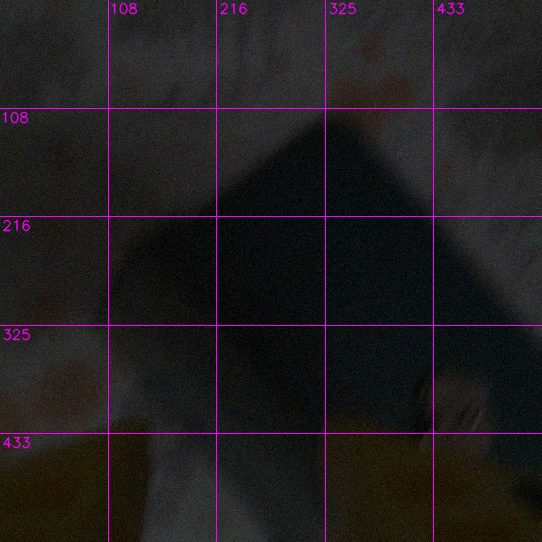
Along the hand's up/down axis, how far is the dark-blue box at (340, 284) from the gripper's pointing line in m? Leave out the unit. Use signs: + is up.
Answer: 0.019
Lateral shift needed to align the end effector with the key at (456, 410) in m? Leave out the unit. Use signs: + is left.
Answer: -0.056
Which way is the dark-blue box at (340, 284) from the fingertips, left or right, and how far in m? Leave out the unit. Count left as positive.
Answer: -0.027
